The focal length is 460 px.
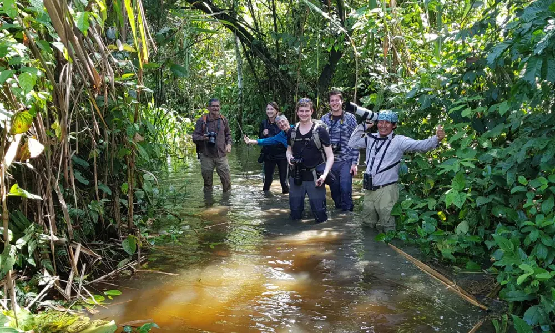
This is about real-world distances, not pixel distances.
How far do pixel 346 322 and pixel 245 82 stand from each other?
544 inches

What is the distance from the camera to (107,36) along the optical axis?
4.77 meters

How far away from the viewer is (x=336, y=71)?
1350cm

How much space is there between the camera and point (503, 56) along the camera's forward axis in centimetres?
428

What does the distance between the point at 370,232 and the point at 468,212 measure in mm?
1559

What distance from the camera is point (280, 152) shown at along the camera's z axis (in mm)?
8859

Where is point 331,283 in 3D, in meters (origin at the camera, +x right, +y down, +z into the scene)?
(0.53, 1.14, 4.49)

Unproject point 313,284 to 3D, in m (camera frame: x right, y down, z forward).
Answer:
(0.35, 1.15, 4.47)

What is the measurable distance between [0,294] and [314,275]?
2.77 m

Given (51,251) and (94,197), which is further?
(94,197)

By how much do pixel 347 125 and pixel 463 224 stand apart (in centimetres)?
310

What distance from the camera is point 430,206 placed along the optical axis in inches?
199

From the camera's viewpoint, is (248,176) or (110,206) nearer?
(110,206)

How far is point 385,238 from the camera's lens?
570 centimetres

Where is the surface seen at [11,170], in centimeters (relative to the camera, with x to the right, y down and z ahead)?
(-225, 4, 391)

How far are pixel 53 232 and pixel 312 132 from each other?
144 inches

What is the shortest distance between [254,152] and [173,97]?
4.97 meters

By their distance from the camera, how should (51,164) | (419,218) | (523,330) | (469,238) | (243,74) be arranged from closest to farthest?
1. (523,330)
2. (51,164)
3. (469,238)
4. (419,218)
5. (243,74)

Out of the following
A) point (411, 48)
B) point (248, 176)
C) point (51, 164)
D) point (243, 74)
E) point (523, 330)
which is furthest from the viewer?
point (243, 74)

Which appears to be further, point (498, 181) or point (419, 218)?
point (419, 218)

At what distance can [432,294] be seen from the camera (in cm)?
416

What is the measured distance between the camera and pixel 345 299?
13.6ft

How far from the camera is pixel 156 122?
7.81 metres
